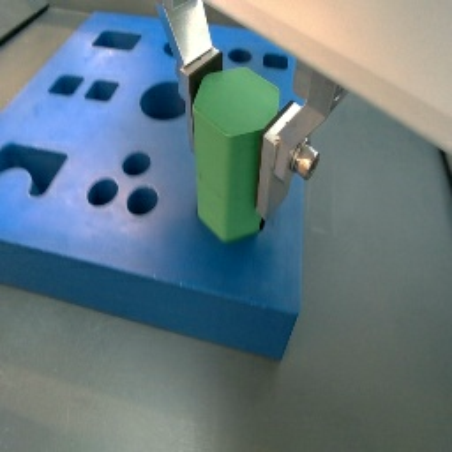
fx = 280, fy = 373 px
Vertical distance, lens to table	17.7 centimetres
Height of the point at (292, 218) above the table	4.9 centimetres
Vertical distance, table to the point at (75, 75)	5.0 centimetres
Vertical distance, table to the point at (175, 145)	5.0 centimetres
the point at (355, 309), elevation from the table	0.0 centimetres
